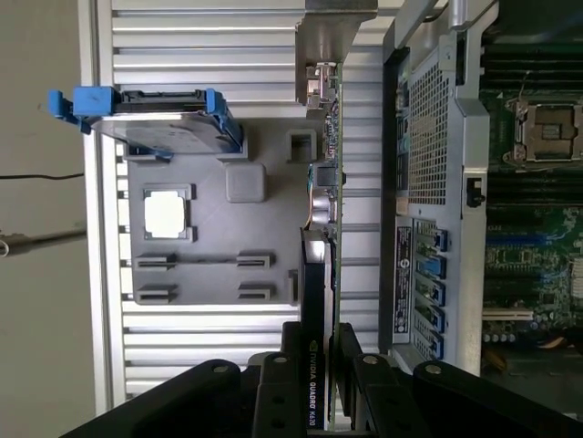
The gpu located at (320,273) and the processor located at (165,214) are 28.2 centimetres apart.
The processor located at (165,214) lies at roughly 38.7 centimetres from the camera.
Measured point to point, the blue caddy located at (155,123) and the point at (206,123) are 3.7 centimetres apart.
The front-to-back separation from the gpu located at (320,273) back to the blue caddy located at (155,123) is 11.6 centimetres.
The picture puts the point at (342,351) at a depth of 13.6 centimetres.
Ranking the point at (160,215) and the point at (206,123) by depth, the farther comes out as the point at (160,215).
